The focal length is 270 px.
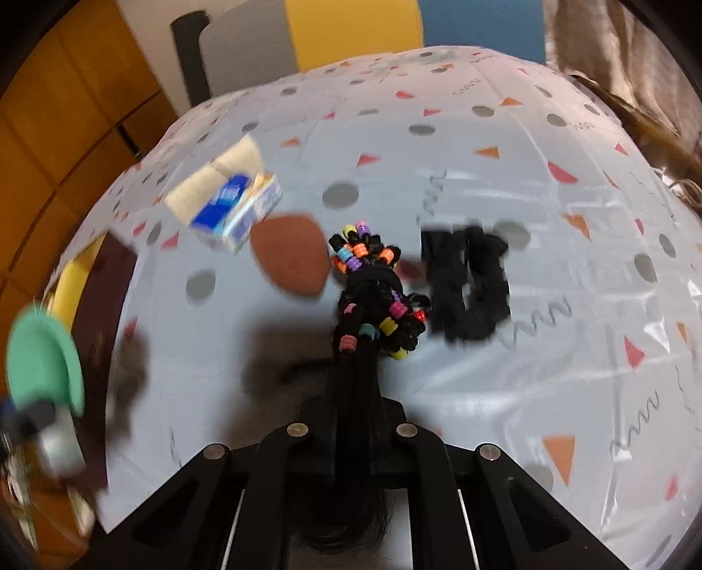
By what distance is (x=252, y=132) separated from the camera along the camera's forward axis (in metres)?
0.337

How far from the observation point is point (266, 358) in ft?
0.516

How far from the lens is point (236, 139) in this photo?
0.340 metres

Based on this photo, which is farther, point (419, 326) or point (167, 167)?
point (167, 167)

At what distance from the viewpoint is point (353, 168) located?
0.227 meters

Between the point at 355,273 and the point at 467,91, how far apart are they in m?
0.361

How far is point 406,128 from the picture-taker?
0.251 meters

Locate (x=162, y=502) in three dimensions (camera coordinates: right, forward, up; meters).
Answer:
(-0.047, 0.042, -0.050)

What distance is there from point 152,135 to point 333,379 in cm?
149.8

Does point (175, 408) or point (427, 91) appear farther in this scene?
point (427, 91)

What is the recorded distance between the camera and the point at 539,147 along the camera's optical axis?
0.197 m

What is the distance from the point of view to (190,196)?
21.1 centimetres

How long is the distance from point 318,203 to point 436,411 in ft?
0.583

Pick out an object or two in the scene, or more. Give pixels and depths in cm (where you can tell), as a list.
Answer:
- beaded hairpiece (373, 307): 11.7 cm
- blue tissue pack (237, 211): 19.3 cm
- beige roll (211, 180): 21.4 cm
- brown teardrop sponge (290, 259): 14.7 cm
- green dome (44, 364)
- black scrunchie (470, 285): 14.1 cm

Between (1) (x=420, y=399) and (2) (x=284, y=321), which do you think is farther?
(2) (x=284, y=321)

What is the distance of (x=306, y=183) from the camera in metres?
0.229

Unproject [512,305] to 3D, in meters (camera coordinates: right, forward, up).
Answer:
(0.101, 0.145, 0.000)

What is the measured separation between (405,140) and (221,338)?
0.828 ft
